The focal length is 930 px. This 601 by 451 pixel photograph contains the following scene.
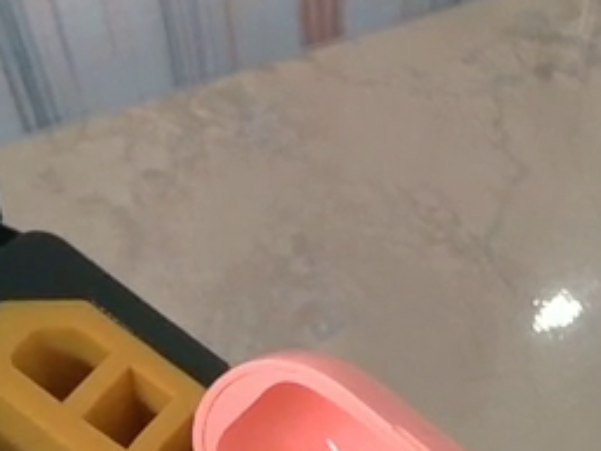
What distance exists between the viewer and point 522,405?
45.3 centimetres

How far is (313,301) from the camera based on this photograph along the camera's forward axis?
50.3 cm

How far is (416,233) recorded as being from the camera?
1.746 ft

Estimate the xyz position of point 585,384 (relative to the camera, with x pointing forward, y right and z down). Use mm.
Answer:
(458, 142, 79)

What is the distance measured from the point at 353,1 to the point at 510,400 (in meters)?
0.378

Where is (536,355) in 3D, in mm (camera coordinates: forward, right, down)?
(472, 120, 67)

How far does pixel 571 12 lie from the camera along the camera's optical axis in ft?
2.187

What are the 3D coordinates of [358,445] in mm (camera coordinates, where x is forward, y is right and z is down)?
(102, 6, 24)

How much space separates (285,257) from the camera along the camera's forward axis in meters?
0.525

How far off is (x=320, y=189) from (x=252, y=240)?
56mm

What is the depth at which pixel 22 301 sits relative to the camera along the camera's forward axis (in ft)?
0.417

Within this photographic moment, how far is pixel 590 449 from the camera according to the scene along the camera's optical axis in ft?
1.424

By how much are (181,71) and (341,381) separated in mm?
624

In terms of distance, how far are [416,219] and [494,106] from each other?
112 millimetres

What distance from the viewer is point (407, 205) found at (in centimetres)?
54.7

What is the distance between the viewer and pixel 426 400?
457mm

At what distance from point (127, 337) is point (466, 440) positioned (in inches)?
13.40

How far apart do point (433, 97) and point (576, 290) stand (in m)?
0.176
